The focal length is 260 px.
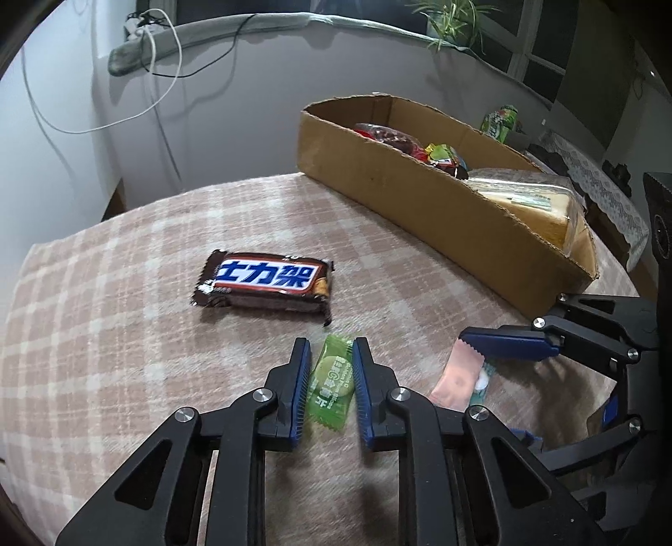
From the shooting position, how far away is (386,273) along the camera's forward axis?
16.2 cm

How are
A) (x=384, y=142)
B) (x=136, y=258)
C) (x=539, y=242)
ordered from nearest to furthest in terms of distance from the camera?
(x=539, y=242)
(x=136, y=258)
(x=384, y=142)

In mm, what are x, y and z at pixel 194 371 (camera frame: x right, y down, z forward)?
(-69, 47, 112)

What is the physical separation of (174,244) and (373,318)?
14.2cm

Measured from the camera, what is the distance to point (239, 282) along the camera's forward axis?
4.88 inches

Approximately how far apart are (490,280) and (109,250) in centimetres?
28.8

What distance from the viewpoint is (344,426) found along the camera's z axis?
10.5 cm

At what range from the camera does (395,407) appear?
0.239ft

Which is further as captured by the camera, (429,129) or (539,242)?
(429,129)

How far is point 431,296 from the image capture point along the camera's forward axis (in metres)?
0.155

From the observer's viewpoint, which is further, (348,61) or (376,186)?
(348,61)

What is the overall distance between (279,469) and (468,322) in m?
0.136

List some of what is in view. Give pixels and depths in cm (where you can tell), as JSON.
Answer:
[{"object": "brown chocolate bar", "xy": [266, 284], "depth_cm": 12.4}, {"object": "cardboard box", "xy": [441, 212], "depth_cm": 14.9}, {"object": "small green candy packet", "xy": [331, 383], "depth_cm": 11.6}, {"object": "checked cloth", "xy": [105, 336]}]

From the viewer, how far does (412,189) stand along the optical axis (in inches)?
6.02

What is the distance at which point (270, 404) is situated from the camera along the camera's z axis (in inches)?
2.91

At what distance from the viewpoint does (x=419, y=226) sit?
0.173 m

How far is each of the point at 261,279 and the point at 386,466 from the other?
0.359ft

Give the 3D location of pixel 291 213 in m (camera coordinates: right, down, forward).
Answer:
(-0.030, -0.049, 0.187)
